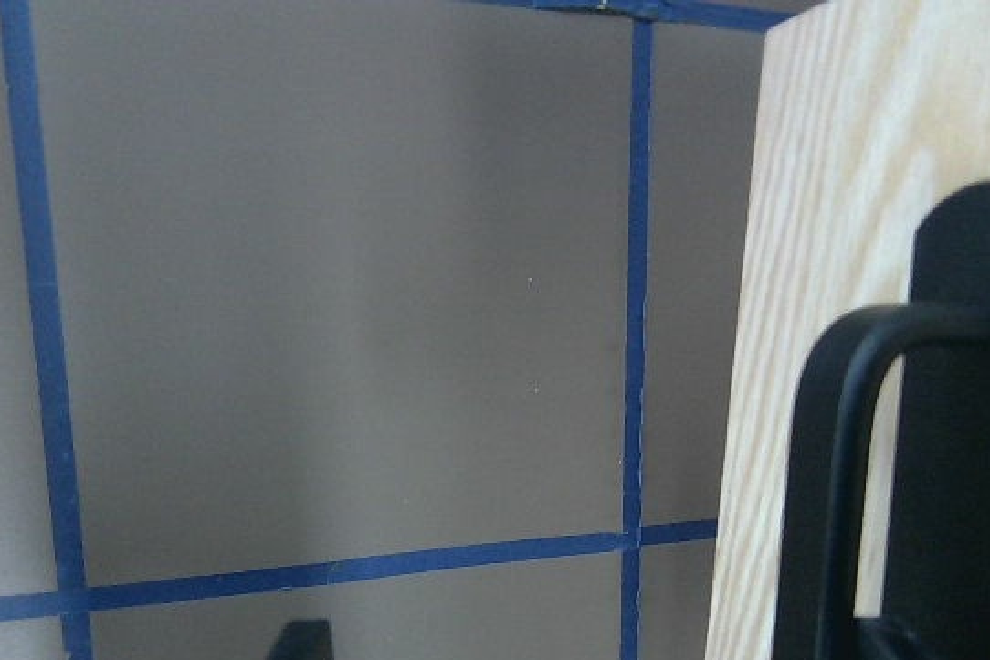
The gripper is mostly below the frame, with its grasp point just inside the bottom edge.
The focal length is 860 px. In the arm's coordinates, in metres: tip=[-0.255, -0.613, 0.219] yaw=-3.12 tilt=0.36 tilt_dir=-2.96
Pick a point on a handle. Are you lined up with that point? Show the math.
Handle: pixel (821, 602)
Spot straight below the gripper: (386, 456)
Offset right in the picture ≈ 0.028 m
Offset up in the picture ≈ 0.014 m, after correcting for the viewing angle (in raw pixels, the point is below the landing spot)
Picture right, in the arm's axes = (cos(yaw), sin(yaw)) = (cos(-3.12), sin(-3.12)) = (-1.000, -0.022)
Picture up, in the arm's axes = (-sin(yaw), cos(yaw)) = (0.022, -1.000)
Move = offset right * picture right + offset up * picture up = 0.028 * (-1.000, -0.022) + 0.014 * (0.022, -1.000) = (-0.028, -0.015) m
Target = tip + move = (-0.255, -0.613) + (-0.028, -0.015) = (-0.283, -0.628) m
Distance to move = sqrt((-0.028)^2 + (-0.015)^2) = 0.032 m
Lined up (within 0.02 m)? 0.032 >= 0.02, so no
